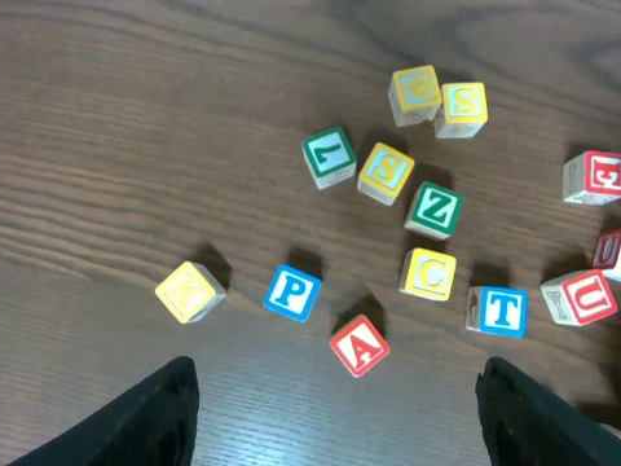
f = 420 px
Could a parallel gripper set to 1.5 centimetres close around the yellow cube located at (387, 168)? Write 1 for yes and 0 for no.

0

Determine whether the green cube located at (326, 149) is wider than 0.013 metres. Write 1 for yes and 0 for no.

1

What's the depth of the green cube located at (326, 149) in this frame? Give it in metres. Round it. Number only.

0.29

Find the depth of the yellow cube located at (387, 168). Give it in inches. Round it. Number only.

11

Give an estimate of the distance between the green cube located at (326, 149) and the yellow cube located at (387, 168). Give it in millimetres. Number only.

44

